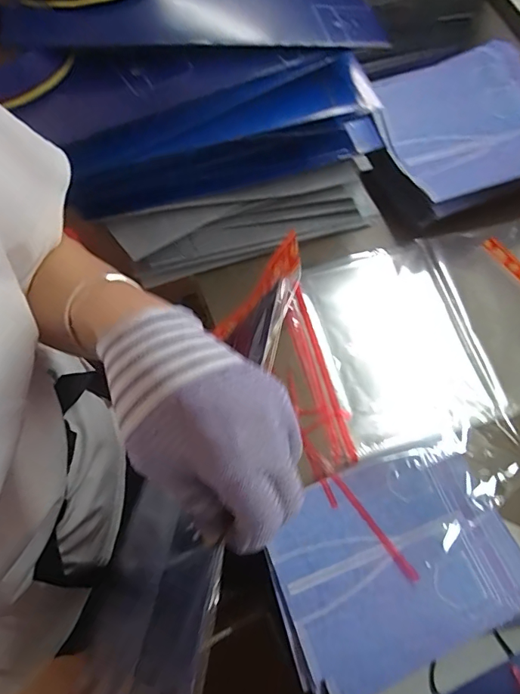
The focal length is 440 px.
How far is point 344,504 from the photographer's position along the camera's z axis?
56.5 centimetres

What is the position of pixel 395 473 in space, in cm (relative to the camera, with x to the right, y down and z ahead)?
(18.5, 17.3, 57.5)

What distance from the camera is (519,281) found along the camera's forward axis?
69.9 cm

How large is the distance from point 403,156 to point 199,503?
66.6 centimetres

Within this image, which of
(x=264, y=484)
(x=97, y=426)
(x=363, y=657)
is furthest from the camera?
(x=363, y=657)

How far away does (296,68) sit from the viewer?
20.40 inches

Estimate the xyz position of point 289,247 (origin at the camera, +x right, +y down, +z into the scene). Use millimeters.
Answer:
(22, -70, 321)

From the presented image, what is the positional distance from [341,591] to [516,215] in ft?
2.276

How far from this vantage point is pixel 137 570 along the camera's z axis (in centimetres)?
41.7

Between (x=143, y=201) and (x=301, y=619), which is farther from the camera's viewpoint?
(x=143, y=201)

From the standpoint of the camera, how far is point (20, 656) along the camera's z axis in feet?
1.261

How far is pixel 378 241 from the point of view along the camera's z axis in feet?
2.427

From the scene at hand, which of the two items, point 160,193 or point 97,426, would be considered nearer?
point 97,426

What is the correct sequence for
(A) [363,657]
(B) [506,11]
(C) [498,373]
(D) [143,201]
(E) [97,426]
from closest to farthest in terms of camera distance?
1. (E) [97,426]
2. (A) [363,657]
3. (D) [143,201]
4. (C) [498,373]
5. (B) [506,11]

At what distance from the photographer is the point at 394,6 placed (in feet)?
2.775

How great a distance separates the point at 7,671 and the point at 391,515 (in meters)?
0.429

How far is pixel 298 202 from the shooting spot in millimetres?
701

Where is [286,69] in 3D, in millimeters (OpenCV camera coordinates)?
(33, -305, 511)

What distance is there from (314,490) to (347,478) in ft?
0.157

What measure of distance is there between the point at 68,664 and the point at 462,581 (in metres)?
0.964

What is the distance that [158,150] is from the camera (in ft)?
1.703

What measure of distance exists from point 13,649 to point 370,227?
71.4cm

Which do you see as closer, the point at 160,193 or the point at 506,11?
the point at 160,193
